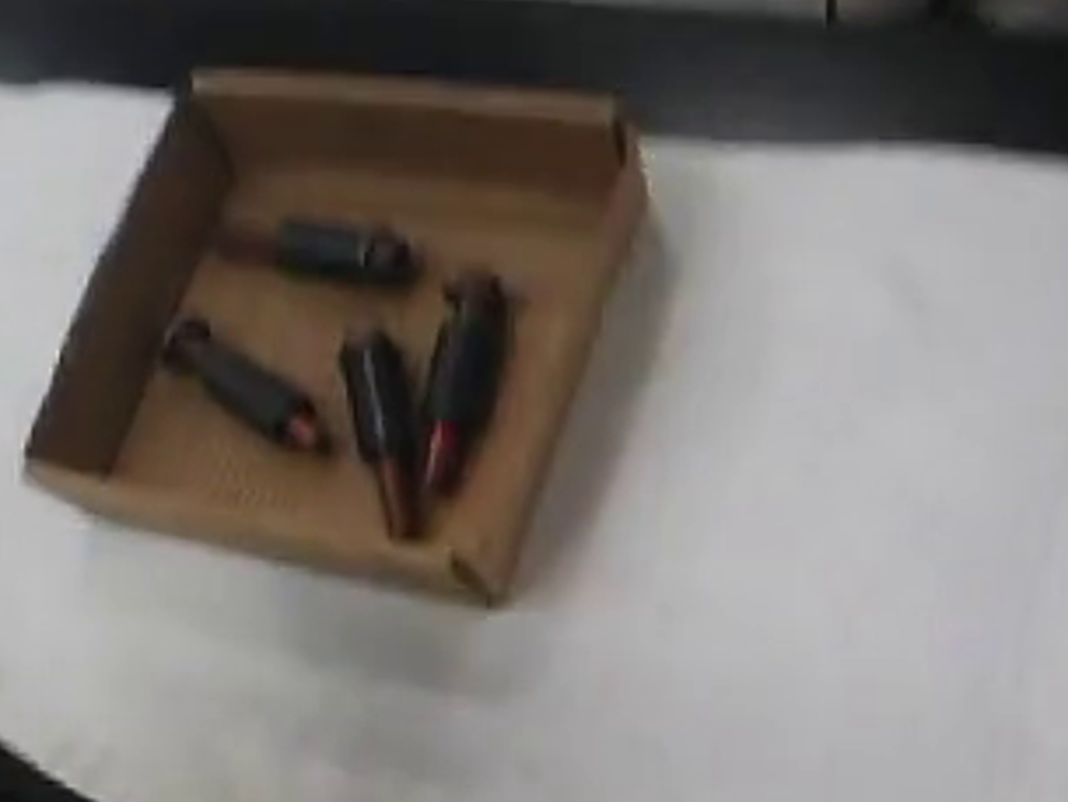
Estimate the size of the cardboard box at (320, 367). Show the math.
Real size ≈ 15.9 cm
Opposite edges: (256, 551), (421, 85)
Size in the image = √((421 − 256)² + (551 − 85)²) = 494 px
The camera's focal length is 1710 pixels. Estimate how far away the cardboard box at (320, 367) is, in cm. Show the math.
Depth = focal length × real size ÷ size in the image = 1710 × 15.9 ÷ 494 = 55.0 cm
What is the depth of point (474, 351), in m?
0.51
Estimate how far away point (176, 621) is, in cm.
53.8
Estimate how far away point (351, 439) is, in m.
0.54
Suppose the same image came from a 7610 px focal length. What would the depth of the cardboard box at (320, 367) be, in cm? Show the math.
Depth = focal length × real size ÷ size in the image = 7610 × 15.9 ÷ 494 = 244.9 cm
